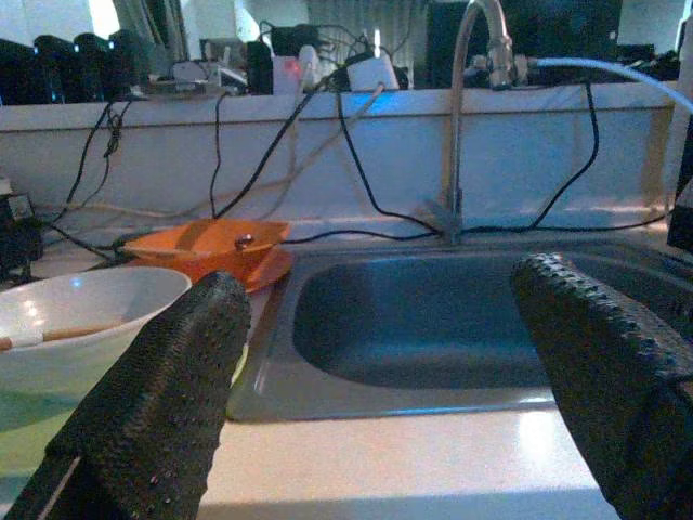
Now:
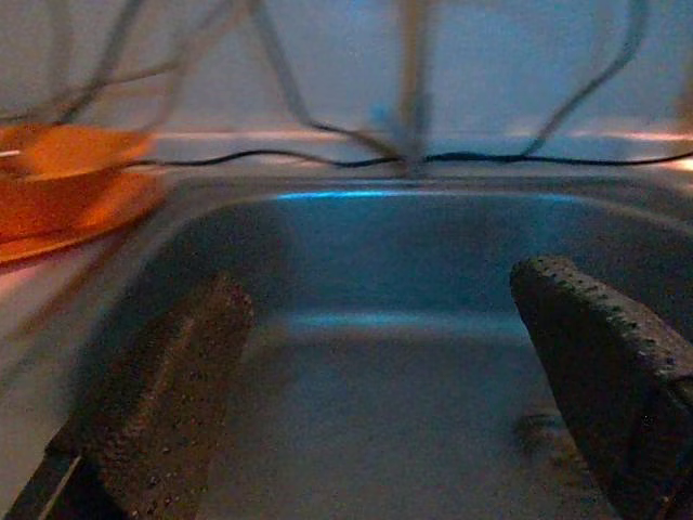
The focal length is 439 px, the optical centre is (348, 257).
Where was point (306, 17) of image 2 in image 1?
[376, 142]
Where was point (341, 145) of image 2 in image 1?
[399, 225]
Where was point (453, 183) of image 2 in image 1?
[482, 247]
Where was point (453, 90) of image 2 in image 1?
[476, 183]
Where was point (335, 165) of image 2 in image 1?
[395, 239]
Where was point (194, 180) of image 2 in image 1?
[300, 252]
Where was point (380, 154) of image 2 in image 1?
[427, 230]
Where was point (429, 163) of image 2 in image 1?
[463, 235]
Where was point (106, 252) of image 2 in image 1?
[270, 297]
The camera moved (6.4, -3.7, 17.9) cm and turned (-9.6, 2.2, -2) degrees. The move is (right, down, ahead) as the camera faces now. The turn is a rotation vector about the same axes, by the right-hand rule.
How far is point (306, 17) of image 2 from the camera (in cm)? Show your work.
In image 1: (376, 142)
Lens distortion: small
With the camera's turn undone = (376, 142) rotated by (9.6, -2.2, 2) degrees = (366, 60)
Disparity in x = 366 - 306 = 60 px
Pixels from centre = 366 - 348 = 18 px
Depth = (focal length * move right - pixels from centre * move ahead) / disparity = (439 * 6.4 - 18 * 17.9) / 60 = (2809.6 - 322.2) / 60 = 2487.4 / 60 = 41.5 cm
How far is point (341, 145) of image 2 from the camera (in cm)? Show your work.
In image 1: (399, 225)
Lens distortion: small
With the camera's turn undone = (399, 225) rotated by (9.6, -2.2, 2) degrees = (385, 151)
Disparity in x = 385 - 341 = 44 px
Pixels from centre = 385 - 348 = 37 px
Depth = (focal length * move right - pixels from centre * move ahead) / disparity = (439 * 6.4 - 37 * 17.9) / 44 = (2809.6 - 662.3) / 44 = 2147.3 / 44 = 48.8 cm
